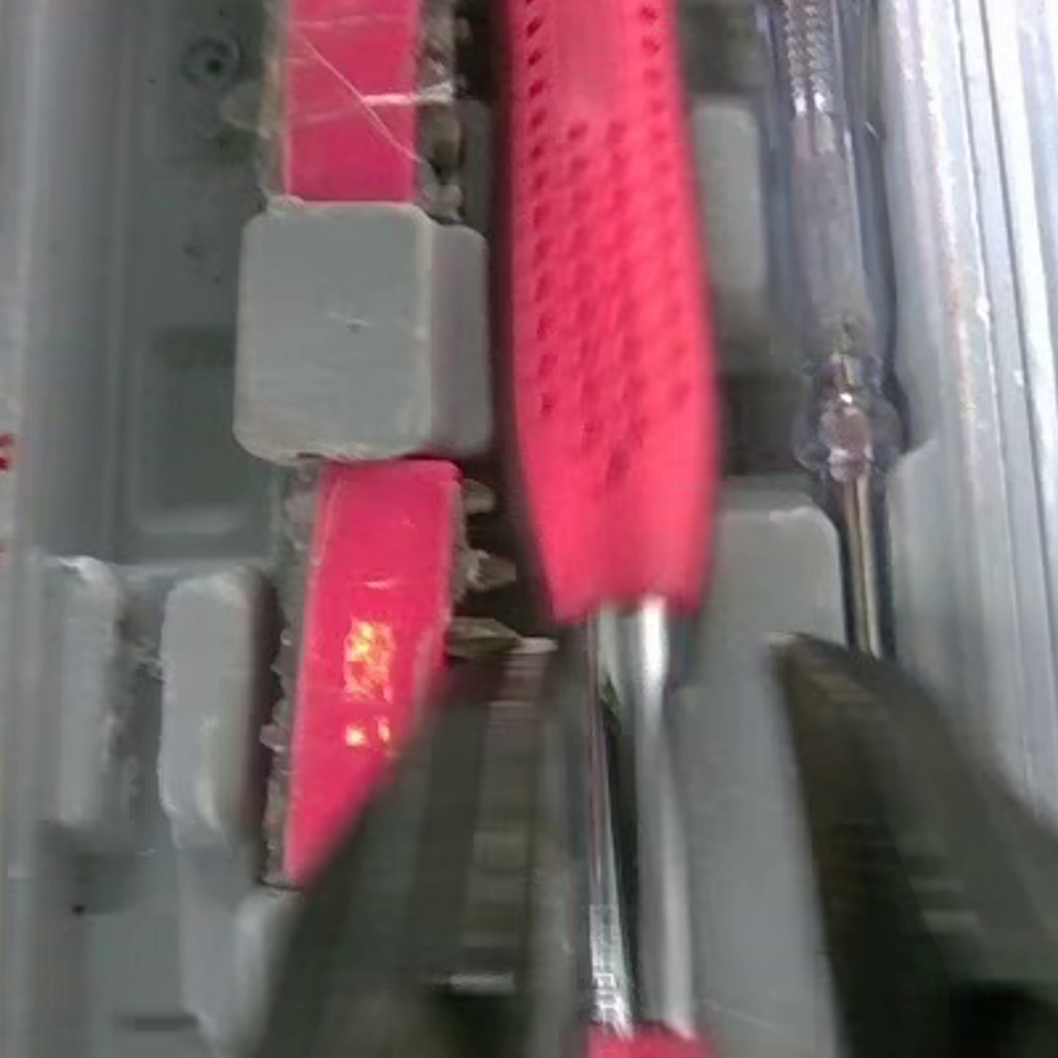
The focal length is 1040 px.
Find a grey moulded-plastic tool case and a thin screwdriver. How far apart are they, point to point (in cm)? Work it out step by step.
Grey moulded-plastic tool case: pixel (62, 927), depth ≈ 11.3 cm
Thin screwdriver: pixel (837, 271), depth ≈ 12.2 cm
Difference across the image ≈ 11.6 cm
Depth difference = 12.2 - 11.3 = 0.9 cm
Straight-line distance = sqrt(difference across the image^2 + depth difference^2) = sqrt(11.6^2 + 0.9^2) = 11.6 cm
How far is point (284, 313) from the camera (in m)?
0.12
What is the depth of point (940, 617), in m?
0.11
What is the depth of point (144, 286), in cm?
12.8
